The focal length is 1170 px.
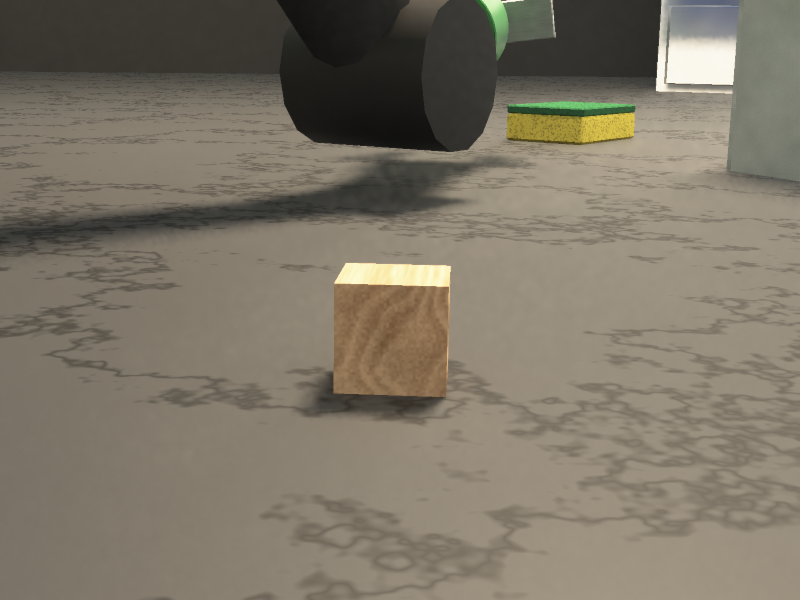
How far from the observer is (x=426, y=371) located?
0.735 feet

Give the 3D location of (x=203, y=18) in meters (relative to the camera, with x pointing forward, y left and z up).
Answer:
(2.717, 0.455, 0.652)

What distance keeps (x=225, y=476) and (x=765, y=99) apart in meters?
0.531

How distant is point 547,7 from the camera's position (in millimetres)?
670

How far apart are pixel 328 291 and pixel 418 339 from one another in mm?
101

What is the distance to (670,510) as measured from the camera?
0.171 meters

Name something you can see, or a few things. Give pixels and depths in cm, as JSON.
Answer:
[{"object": "sponge", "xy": [570, 122], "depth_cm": 83.6}]

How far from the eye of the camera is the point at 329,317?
29.0cm

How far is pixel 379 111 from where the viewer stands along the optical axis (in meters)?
0.486

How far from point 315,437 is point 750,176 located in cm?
49.7

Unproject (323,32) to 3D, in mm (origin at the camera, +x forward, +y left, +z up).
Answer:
(479, 31, 109)

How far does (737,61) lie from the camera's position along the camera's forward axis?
2.181 feet

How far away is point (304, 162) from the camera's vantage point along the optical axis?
26.60 inches

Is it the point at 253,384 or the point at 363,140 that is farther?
the point at 363,140

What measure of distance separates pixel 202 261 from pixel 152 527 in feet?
0.675

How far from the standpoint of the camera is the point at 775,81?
2.081ft

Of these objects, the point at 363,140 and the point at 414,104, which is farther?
the point at 363,140

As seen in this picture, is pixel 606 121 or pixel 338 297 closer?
pixel 338 297
